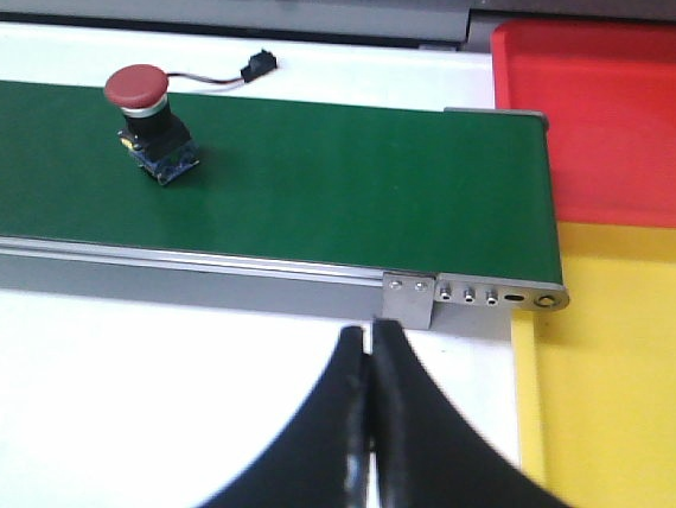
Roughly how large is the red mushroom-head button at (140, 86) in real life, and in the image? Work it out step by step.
True size ≈ 3.5 cm
Opposite edges: (106, 86), (167, 86)
Size in pixels = 167 - 106 = 61 px
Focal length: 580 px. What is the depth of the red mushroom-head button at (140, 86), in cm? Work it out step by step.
Depth = focal length × true size / size in pixels = 580 × 3.5 / 61 = 33.3 cm
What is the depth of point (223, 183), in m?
0.404
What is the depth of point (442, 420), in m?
0.078
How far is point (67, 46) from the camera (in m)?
0.618
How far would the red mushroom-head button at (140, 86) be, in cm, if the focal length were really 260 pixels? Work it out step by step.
Depth = focal length × true size / size in pixels = 260 × 3.5 / 61 = 14.9 cm
